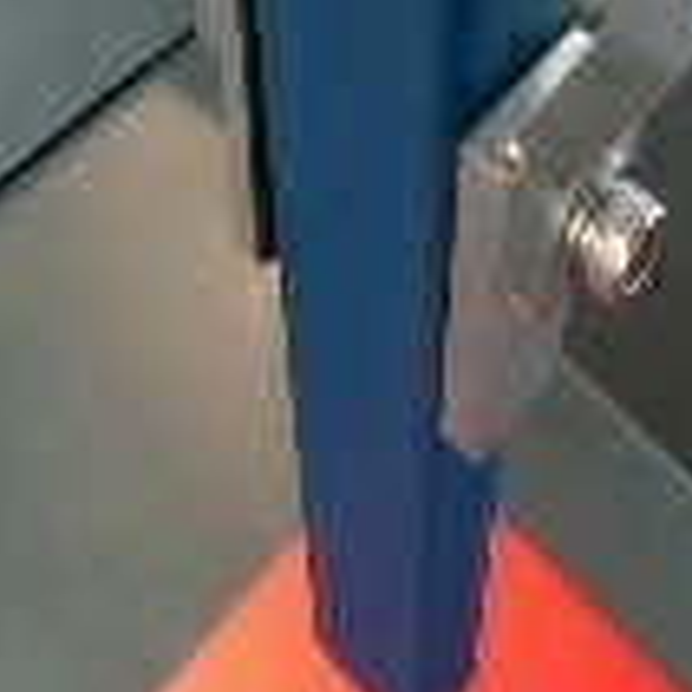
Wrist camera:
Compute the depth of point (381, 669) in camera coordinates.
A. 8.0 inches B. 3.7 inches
A. 8.0 inches
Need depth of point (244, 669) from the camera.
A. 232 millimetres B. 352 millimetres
B. 352 millimetres
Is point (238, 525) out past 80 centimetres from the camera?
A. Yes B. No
B. No
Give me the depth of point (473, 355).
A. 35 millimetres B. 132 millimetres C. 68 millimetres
B. 132 millimetres
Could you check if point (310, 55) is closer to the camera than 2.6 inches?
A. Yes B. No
B. No
